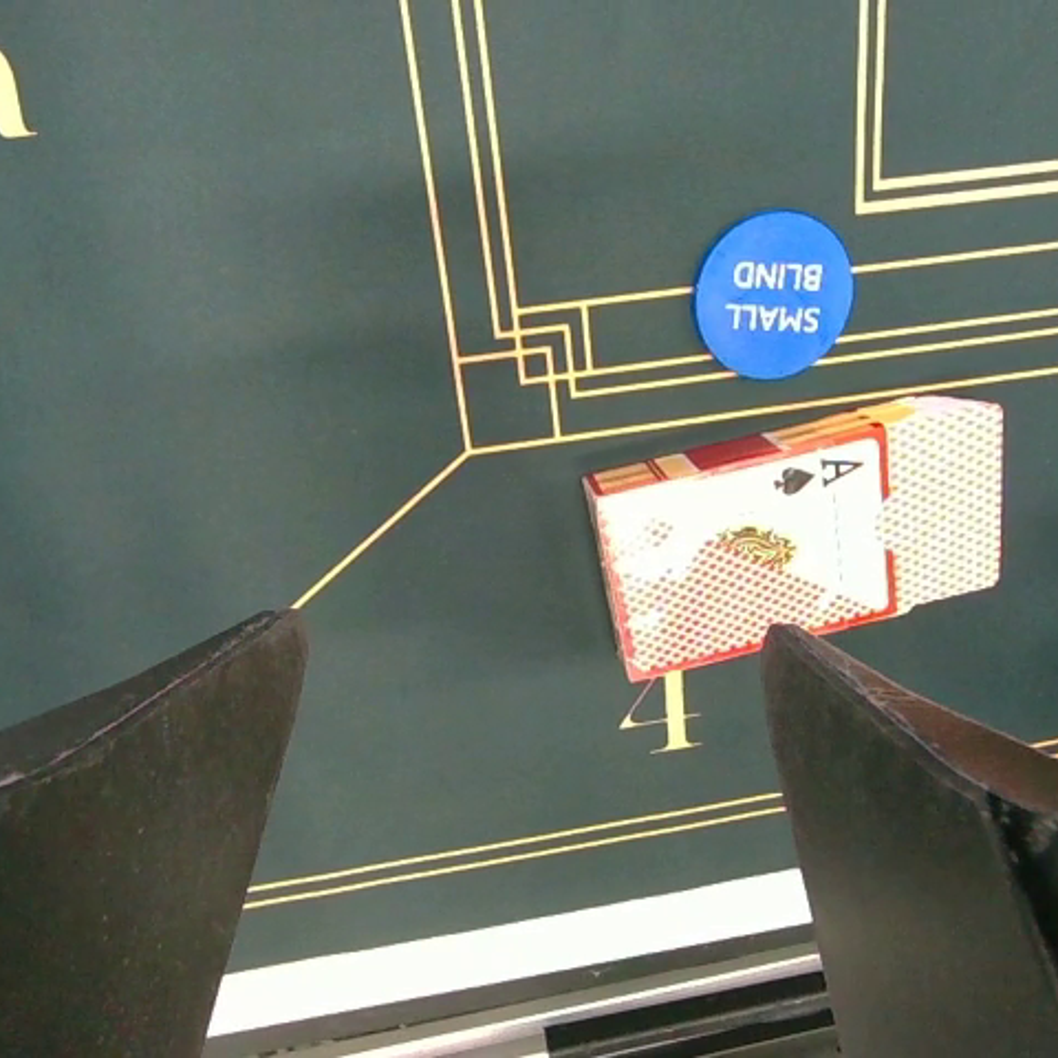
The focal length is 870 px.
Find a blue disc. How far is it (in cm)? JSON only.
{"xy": [774, 287], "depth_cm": 25.5}
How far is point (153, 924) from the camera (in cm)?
9.8
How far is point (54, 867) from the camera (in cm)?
7.9
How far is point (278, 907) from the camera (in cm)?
31.9
